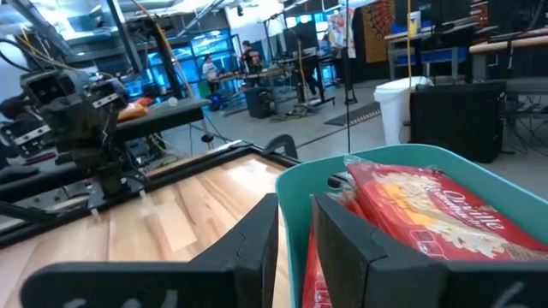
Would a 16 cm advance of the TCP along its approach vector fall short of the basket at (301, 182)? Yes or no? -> yes
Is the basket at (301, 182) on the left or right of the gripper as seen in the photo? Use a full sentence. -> With the gripper as reference, the basket at (301, 182) sits to the right.
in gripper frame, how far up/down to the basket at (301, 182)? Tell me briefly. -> Go 9.4 cm down.
